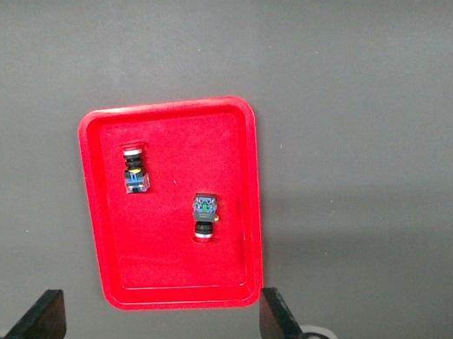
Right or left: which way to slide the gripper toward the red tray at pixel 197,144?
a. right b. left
a. right

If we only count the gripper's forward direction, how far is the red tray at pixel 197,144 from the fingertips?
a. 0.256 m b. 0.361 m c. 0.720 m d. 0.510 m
b. 0.361 m

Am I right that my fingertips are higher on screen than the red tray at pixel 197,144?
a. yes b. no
b. no

